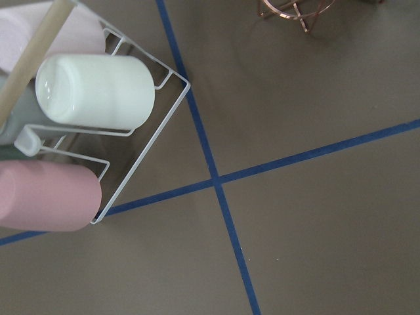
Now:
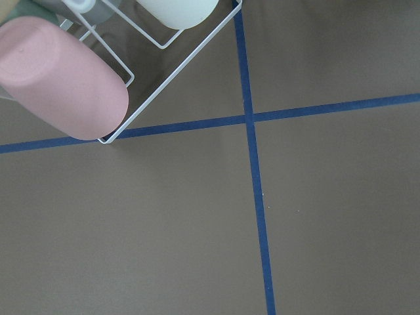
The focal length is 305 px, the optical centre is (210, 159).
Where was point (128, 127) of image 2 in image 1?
[113, 205]
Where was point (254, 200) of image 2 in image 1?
[234, 255]
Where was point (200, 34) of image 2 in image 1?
[160, 114]
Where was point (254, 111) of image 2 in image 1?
[219, 174]
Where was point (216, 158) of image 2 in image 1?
[193, 221]
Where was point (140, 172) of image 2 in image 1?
[130, 244]
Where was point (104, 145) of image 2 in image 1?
[95, 224]
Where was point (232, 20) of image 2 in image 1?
[185, 98]
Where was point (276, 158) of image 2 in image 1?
[247, 213]
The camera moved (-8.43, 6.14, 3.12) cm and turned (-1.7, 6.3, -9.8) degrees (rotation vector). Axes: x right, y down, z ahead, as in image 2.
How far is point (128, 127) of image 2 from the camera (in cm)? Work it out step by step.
Match in image 1: (113, 205)
Lens distortion: small
Corrected for the turn = (113, 205) rotated by (1.7, -6.3, 9.8) degrees = (69, 177)
Disparity in x = 69 - 128 = -59 px
Pixels from centre = 69 - 210 = -141 px
Depth = (focal length * move right - pixels from centre * move ahead) / disparity = (305 * (-8.43) - (-141) * 3.12) / (-59) = (-2571.15 - (-439.92)) / (-59) = -2131.23 / (-59) = 36.1 cm
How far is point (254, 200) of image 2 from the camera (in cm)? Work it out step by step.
Match in image 1: (234, 255)
Lens distortion: small
Corrected for the turn = (234, 255) rotated by (1.7, -6.3, 9.8) degrees = (185, 245)
Disparity in x = 185 - 254 = -69 px
Pixels from centre = 185 - 210 = -25 px
Depth = (focal length * move right - pixels from centre * move ahead) / disparity = (305 * (-8.43) - (-25) * 3.12) / (-69) = (-2571.15 - (-78)) / (-69) = -2493.15 / (-69) = 36.1 cm
